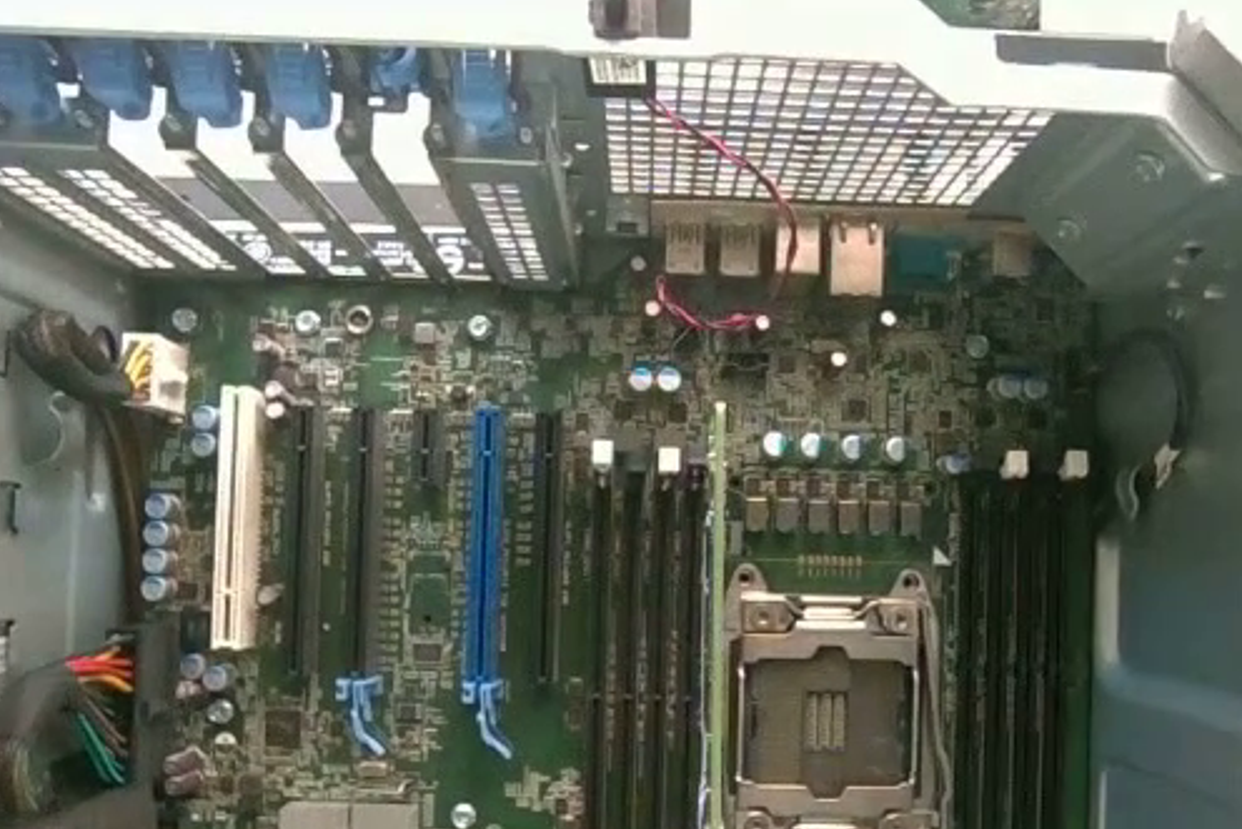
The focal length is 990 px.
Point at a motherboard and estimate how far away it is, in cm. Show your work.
Location: (584, 599)
Edges: (185, 695), (1084, 632)
Size in pixels = √((1084 − 185)² + (695 − 632)²) = 901 px
Actual size ≈ 30.1 cm
Distance from the camera = focal length × actual size ÷ size in pixels = 990 × 30.1 ÷ 901 = 33.1 cm
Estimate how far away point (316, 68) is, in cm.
21.5
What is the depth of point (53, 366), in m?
0.270
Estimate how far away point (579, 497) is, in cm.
33.4
